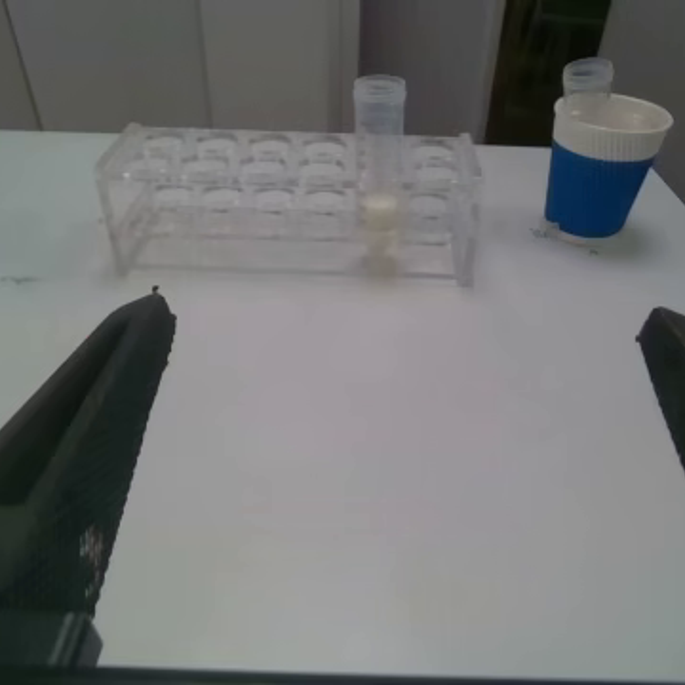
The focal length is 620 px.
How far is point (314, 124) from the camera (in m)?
1.12
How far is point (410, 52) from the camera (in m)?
1.19
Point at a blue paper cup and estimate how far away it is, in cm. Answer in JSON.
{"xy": [611, 136], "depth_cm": 39.5}
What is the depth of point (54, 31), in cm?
127.7
